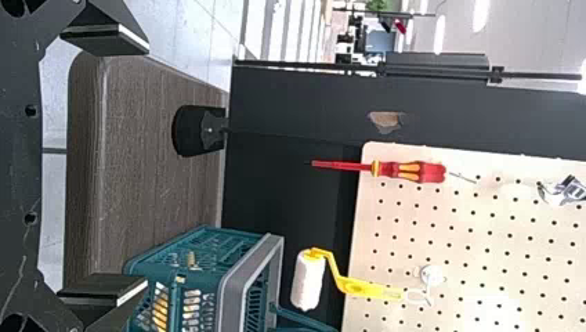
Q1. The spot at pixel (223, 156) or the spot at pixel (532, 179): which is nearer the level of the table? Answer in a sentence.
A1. It's the spot at pixel (223, 156).

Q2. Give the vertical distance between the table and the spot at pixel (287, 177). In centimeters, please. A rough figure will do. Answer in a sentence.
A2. Its height is 13 centimetres.

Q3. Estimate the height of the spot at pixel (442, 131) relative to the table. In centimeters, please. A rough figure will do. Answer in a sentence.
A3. It's 40 centimetres up.

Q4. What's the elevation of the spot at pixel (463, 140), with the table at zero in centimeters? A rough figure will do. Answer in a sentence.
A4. It's 44 centimetres up.

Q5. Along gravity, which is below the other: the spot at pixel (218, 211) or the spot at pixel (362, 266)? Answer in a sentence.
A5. It's the spot at pixel (218, 211).

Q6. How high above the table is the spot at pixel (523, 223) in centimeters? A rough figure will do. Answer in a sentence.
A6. Its height is 53 centimetres.

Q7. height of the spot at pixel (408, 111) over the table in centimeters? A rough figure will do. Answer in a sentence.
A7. Its height is 34 centimetres.

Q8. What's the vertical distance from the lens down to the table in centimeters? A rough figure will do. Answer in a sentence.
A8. It's 28 centimetres up.

